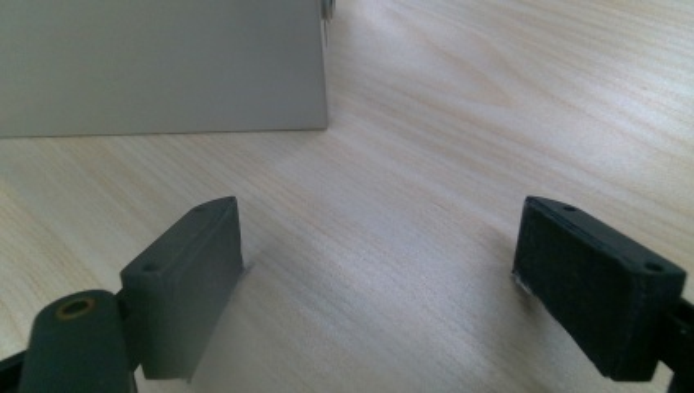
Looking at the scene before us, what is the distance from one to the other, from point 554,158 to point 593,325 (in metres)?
0.074

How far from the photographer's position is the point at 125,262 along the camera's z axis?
10.8 centimetres

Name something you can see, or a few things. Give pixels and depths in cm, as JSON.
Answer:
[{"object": "grey rack panel", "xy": [166, 67], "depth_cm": 9.9}]

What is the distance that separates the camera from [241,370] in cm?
9.4

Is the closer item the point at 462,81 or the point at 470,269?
the point at 470,269

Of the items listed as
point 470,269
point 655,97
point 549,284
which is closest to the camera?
point 549,284

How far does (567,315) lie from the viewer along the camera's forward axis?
7.5 centimetres

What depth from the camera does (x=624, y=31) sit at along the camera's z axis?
0.518ft

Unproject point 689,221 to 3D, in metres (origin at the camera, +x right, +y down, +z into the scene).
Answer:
(0.111, 0.008, 0.114)

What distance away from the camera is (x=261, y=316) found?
3.98 inches

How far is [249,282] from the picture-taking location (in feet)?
0.347

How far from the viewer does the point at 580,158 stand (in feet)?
0.414

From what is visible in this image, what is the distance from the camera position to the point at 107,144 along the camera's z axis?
0.131 metres

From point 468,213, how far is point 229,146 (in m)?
0.087

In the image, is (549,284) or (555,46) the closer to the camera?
(549,284)

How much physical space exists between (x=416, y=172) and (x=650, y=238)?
76 mm

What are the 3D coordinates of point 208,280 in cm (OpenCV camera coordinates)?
(-2.8, 1.8, 7.3)
